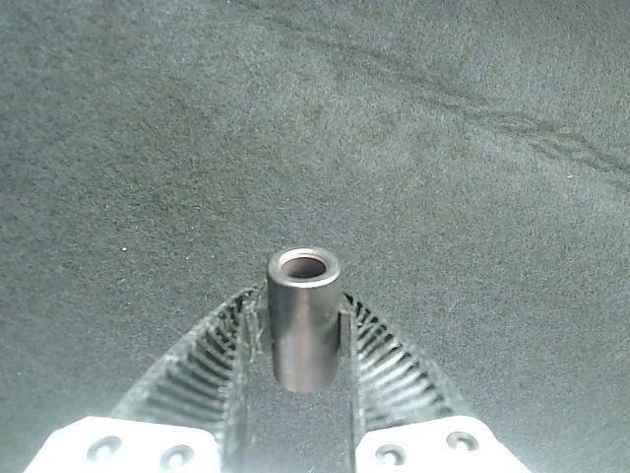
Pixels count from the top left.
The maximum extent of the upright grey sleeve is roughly 4.1 cm.
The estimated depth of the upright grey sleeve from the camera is 11.3 cm.
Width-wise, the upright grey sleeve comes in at 1.8 cm.
